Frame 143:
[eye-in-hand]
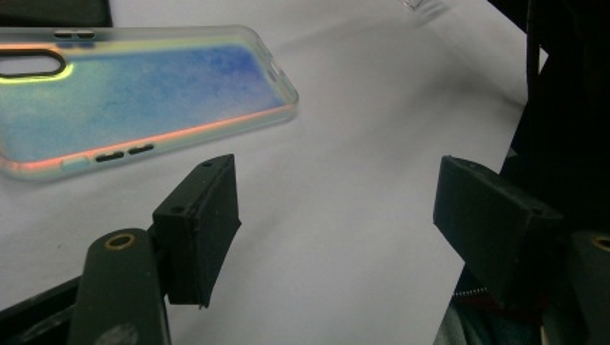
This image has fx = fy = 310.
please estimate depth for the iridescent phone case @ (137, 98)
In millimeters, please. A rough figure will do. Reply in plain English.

In this image, the depth of the iridescent phone case @ (137, 98) is roughly 162mm.

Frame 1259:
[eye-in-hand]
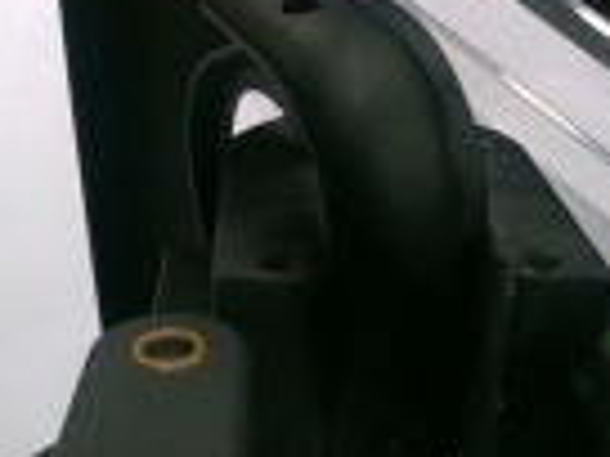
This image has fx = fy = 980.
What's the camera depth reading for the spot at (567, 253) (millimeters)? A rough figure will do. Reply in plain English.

The camera sees the spot at (567, 253) at a depth of 85mm.

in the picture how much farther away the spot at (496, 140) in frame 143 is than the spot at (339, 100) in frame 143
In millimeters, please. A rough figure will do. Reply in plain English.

Subtracting the depth of the spot at (339, 100) in frame 143 from that of the spot at (496, 140) in frame 143 gives 69mm.

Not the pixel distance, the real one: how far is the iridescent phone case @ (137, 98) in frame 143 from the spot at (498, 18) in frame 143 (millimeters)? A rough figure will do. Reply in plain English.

The real-world distance between the iridescent phone case @ (137, 98) in frame 143 and the spot at (498, 18) in frame 143 is approximately 531mm.

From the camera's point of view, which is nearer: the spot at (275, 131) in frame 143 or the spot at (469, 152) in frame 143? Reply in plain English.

Of the spot at (275, 131) in frame 143 and the spot at (469, 152) in frame 143, nearest the camera position is the spot at (275, 131) in frame 143.

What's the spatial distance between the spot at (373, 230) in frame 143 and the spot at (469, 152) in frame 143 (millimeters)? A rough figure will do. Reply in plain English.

The segment joining the spot at (373, 230) in frame 143 and the spot at (469, 152) in frame 143 has a length of 142mm.

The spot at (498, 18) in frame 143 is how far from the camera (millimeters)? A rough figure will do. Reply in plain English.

The camera is separated from the spot at (498, 18) in frame 143 by 473mm.

